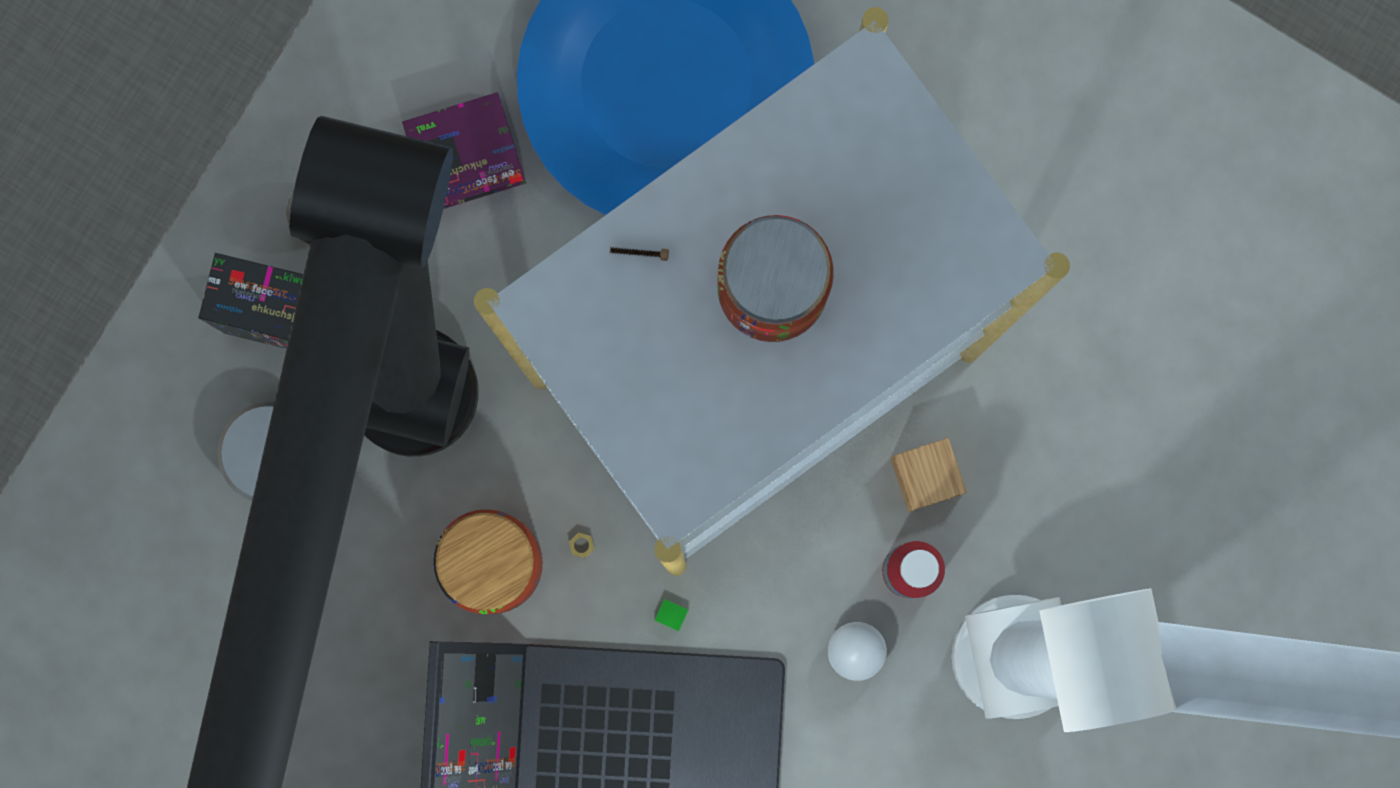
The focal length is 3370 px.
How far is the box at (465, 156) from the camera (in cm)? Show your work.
Real span ~ 7.9 cm
Edge pixels: (450, 107), (478, 197)
Apparent span = sqrt((478 - 450)**2 + (197 - 107)**2) = 94 px
Depth = focal length * real span / apparent span = 3370 * 7.9 / 94 = 283.2 cm
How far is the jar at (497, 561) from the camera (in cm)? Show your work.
Real span ~ 8.9 cm
Edge pixels: (433, 561), (542, 561)
Apparent span = 542 - 433 = 109 px
Depth = focal length * real span / apparent span = 3370 * 8.9 / 109 = 275.2 cm
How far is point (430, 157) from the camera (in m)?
2.212
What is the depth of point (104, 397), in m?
2.840
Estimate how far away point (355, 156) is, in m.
2.204
